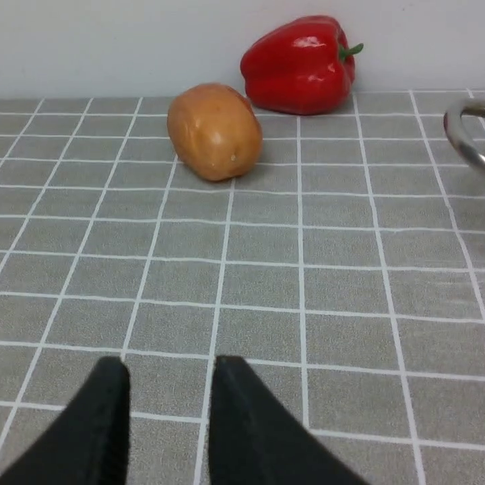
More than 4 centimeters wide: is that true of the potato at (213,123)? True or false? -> true
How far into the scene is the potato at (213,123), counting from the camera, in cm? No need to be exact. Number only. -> 41
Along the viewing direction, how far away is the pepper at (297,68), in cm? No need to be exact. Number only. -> 48
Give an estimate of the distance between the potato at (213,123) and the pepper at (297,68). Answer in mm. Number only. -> 114
